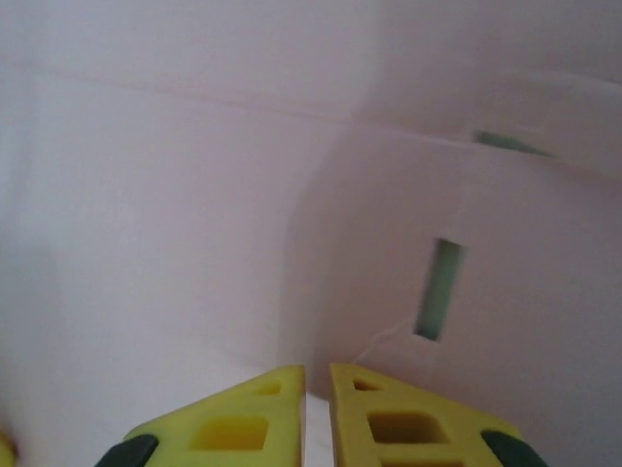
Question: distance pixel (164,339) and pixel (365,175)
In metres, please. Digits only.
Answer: 0.070

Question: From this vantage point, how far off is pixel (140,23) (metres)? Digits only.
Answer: 0.101

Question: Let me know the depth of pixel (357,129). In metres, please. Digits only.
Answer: 0.085

